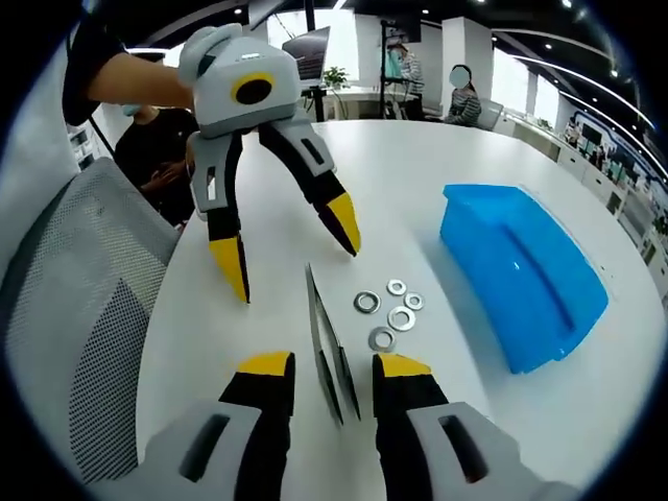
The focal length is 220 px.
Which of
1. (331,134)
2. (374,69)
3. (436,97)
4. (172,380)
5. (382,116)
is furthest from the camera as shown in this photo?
(374,69)

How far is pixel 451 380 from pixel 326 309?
10.2cm

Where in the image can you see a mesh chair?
(73, 314)

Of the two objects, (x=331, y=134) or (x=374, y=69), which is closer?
(x=331, y=134)

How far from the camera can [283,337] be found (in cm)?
14.1

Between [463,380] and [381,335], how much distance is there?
0.220 ft

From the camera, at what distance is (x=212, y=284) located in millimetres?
175

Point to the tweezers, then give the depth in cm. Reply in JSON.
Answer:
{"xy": [318, 342], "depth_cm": 13.8}

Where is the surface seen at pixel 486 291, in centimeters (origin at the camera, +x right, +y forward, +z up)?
(11.7, 14.0, -2.9)

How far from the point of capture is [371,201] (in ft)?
0.826

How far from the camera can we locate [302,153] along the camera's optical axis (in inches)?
6.12

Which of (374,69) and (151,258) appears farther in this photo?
(374,69)

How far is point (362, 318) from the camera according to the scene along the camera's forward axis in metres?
0.149

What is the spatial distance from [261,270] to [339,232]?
7.6 centimetres

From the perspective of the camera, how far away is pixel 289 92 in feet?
0.389

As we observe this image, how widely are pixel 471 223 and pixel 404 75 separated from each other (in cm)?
186.6

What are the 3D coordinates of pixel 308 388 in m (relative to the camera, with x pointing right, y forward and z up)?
(-0.017, 0.115, -0.082)

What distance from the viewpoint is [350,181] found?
0.956 feet

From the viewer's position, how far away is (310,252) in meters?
0.198
